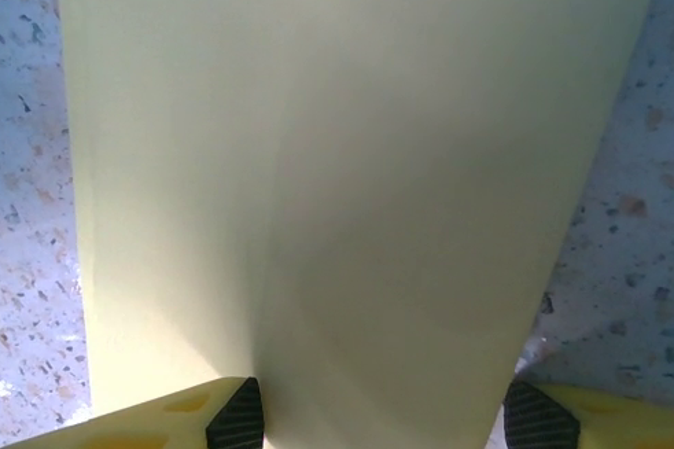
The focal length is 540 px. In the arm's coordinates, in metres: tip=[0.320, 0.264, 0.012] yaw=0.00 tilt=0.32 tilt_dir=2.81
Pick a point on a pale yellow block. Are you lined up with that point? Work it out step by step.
Pale yellow block: pixel (345, 78)
Where the gripper would land: (397, 393)
Error right in the image ≈ -0.008 m
Error up in the image ≈ 0.055 m
Image right, in the arm's axes = (cos(yaw), sin(yaw)) = (cos(0.00), sin(0.00)) = (1.000, 0.000)
Image up, in the arm's axes = (-sin(yaw), cos(yaw)) = (0.000, 1.000)
Move = error right × image right + error up × image up = -0.008 × (1.000, 0.000) + 0.055 × (0.000, 1.000) = (-0.008, 0.055) m
New position = tip + move = (0.320, 0.264) + (-0.008, 0.055) = (0.312, 0.319) m
Length of the move = √((-0.008)² + 0.055²) = 0.056 m
Lined up (within 0.02 m)? 0.056 ≥ 0.02, so no
